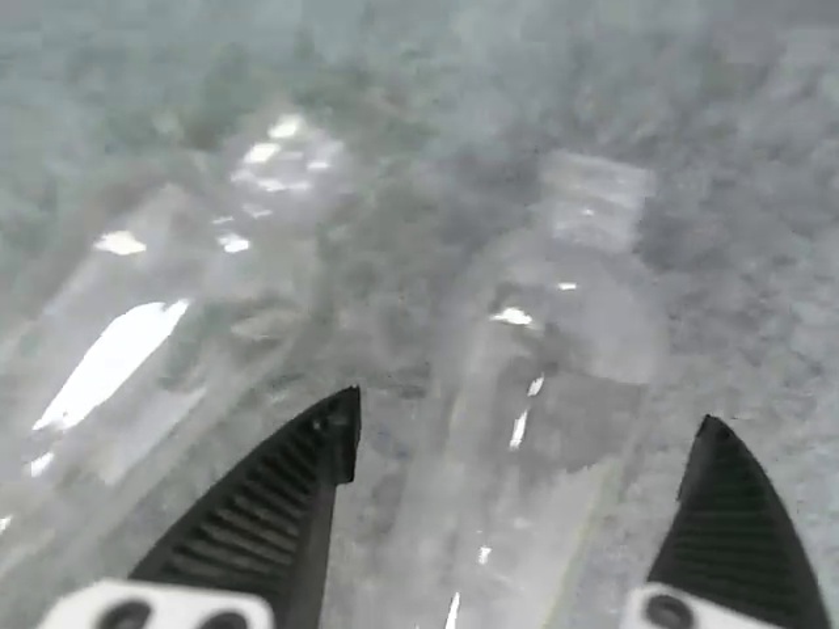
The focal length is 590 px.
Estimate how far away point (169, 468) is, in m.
0.146
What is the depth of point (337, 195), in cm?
12.7
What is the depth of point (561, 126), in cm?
12.6
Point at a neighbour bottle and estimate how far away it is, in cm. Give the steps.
Pixel: (157, 302)
Edges: (51, 245), (216, 424)
Apparent size = sqrt((216 - 51)^2 + (424 - 245)^2) = 243 px
Physical size: about 5.3 cm
Depth = focal length * physical size / apparent size = 590 * 5.3 / 243 = 12.9 cm
